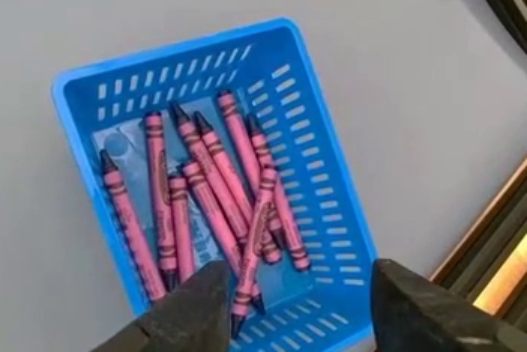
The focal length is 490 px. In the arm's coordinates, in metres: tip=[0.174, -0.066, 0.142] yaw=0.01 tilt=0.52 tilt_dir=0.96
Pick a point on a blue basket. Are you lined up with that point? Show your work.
Blue basket: at (308, 94)
Going straight down, the gripper lands at: (186, 258)
Offset right in the image ≈ 0.051 m
Offset up in the image ≈ 0.079 m
Image right, in the arm's axes = (cos(yaw), sin(yaw)) = (cos(0.01), sin(0.01)) = (1.000, 0.010)
Image up, in the arm's axes = (-sin(yaw), cos(yaw)) = (-0.010, 1.000)
Move = offset right × image right + offset up × image up = 0.051 × (1.000, 0.010) + 0.079 × (-0.010, 1.000) = (0.050, 0.080) m
Goal = tip + move = (0.174, -0.066) + (0.050, 0.080) = (0.224, 0.014) m
Length of the move = √(0.050² + 0.080²) = 0.094 m
Lined up (within 0.02 m)? 0.094 ≥ 0.02, so no
